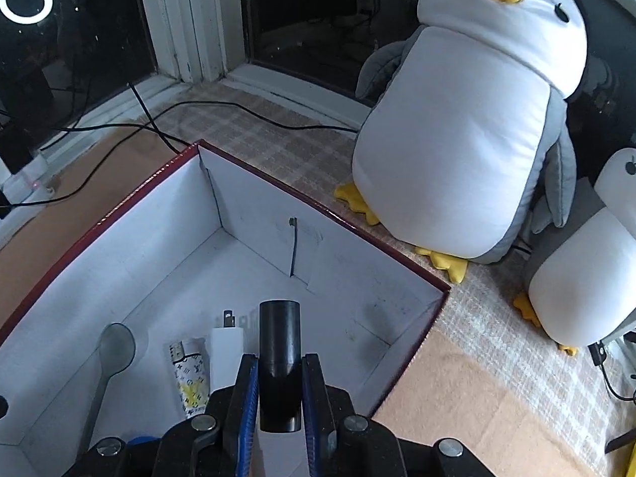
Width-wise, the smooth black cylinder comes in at 16 mm.
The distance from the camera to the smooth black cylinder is 118 mm.
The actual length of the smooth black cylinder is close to 51 mm.
